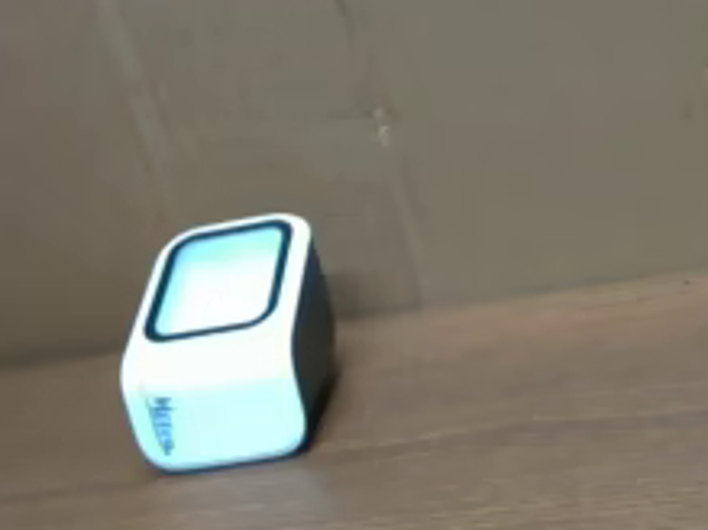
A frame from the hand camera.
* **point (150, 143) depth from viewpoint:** 67.0 cm
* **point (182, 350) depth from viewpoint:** 53.1 cm
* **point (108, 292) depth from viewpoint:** 72.2 cm
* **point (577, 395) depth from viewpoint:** 50.5 cm
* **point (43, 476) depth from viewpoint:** 58.9 cm
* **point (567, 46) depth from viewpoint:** 57.8 cm
